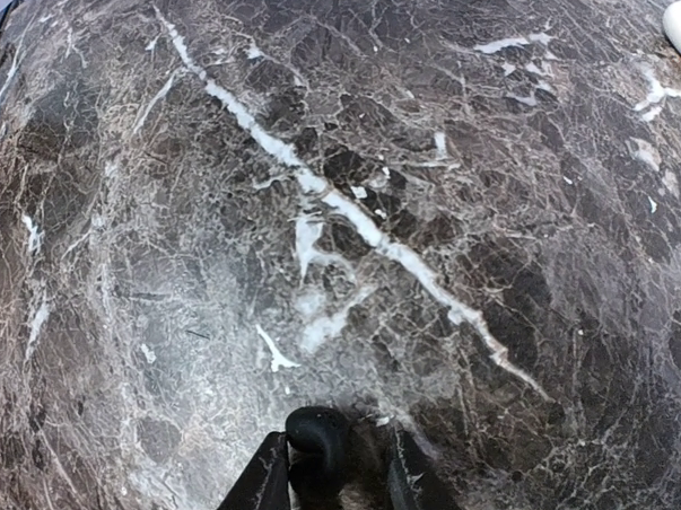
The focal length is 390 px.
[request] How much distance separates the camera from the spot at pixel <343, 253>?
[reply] Around 11.8 cm.
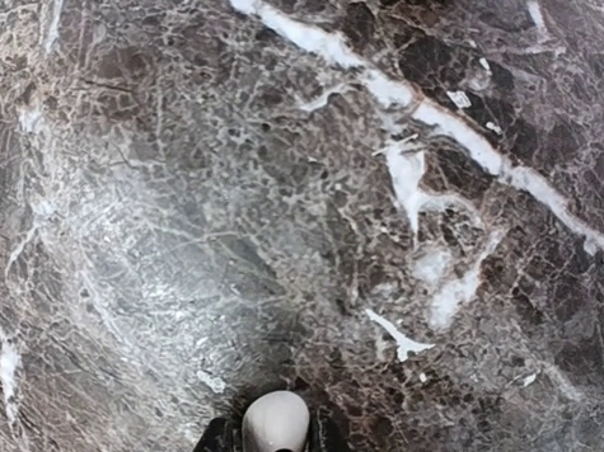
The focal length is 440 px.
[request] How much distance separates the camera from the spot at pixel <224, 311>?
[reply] Around 9.9 cm.
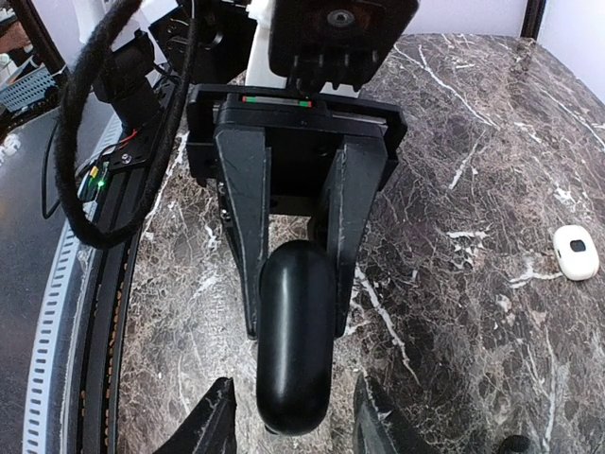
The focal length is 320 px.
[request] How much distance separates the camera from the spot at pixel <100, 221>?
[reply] Around 33.7 cm.
